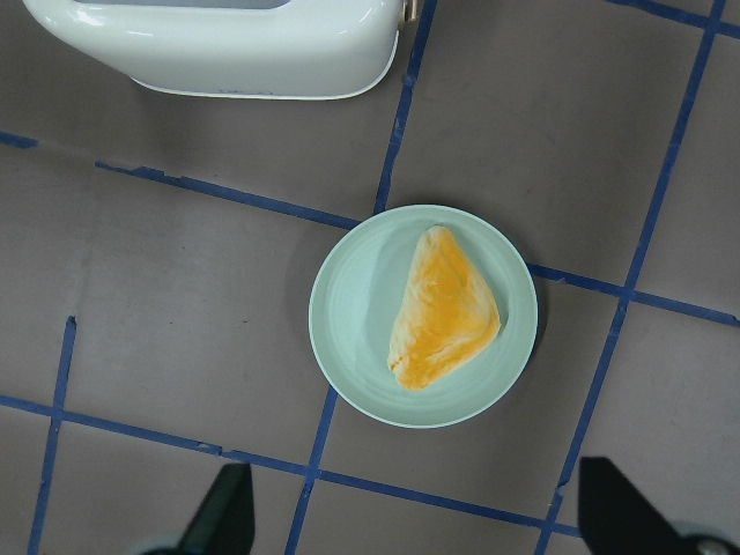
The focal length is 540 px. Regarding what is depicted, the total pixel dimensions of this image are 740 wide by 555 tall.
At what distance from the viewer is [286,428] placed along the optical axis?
1.667 ft

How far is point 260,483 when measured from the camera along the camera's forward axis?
0.517m

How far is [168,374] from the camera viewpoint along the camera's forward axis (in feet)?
1.636

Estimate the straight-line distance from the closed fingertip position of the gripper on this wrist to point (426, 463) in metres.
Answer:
0.375

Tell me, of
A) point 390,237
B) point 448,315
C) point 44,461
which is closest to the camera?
point 448,315

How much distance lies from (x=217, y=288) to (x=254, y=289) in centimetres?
3.3

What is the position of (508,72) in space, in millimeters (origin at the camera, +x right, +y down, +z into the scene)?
(116, -175, 459)

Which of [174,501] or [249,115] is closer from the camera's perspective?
[249,115]

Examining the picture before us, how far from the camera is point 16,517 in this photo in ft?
1.707

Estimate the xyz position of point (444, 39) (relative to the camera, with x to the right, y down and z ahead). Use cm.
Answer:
(6.1, -20.1, 45.4)

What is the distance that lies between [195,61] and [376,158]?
18.0cm

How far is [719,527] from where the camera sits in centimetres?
52.8

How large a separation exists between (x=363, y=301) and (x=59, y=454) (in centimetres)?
32.7

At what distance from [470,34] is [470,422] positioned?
0.347 metres

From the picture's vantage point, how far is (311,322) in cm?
46.9

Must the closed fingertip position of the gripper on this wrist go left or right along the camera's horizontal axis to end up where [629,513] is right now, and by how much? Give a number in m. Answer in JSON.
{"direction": "right", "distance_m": 0.045}

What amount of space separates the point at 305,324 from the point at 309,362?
3.6 centimetres

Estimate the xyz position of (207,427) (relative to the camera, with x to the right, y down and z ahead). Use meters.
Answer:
(-0.155, 0.141, 0.507)

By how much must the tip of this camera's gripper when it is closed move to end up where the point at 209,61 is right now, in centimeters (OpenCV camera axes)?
(-11.1, -19.0, 16.9)

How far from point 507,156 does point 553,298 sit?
0.135 metres

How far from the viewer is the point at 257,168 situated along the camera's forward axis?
47.0cm

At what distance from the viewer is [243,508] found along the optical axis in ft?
0.447

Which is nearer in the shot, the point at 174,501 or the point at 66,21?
the point at 66,21

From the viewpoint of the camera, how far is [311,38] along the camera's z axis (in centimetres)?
30.3

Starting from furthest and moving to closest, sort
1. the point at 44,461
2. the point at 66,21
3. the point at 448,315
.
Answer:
the point at 44,461
the point at 448,315
the point at 66,21

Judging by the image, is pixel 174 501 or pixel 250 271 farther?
pixel 174 501

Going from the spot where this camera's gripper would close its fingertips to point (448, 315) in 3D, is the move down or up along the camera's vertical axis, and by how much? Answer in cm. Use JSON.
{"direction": "up", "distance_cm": 2.7}
